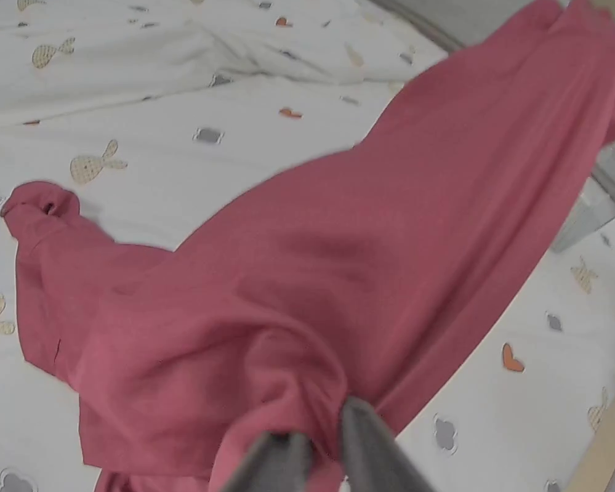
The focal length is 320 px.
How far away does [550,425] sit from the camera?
319 millimetres

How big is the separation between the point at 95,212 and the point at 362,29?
679mm

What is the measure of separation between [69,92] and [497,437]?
0.797m

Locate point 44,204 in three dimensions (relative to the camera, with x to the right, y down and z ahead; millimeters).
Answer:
(-286, -43, 288)

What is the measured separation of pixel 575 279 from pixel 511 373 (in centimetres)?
26.2

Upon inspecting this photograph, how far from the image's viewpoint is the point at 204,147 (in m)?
0.448

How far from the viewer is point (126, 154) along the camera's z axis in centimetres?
41.4

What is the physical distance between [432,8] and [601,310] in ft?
3.320

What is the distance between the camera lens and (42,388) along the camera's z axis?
0.248 m

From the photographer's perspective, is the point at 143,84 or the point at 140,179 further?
the point at 143,84

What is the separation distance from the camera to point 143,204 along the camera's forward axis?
0.379 m

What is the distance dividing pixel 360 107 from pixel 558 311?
0.500 metres

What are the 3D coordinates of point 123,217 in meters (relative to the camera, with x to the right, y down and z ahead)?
(-0.228, -0.035, 0.364)

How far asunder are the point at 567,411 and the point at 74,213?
668 millimetres

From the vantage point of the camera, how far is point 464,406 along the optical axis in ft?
1.047

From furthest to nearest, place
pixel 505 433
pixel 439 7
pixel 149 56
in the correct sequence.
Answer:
pixel 439 7
pixel 149 56
pixel 505 433

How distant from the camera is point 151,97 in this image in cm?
48.6

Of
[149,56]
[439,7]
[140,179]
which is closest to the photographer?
[140,179]

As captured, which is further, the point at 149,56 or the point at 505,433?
the point at 149,56

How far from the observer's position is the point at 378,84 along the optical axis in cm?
64.1

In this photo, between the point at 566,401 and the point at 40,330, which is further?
the point at 566,401

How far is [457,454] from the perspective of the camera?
290 mm

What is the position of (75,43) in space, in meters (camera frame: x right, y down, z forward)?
(-0.408, -0.348, 0.423)
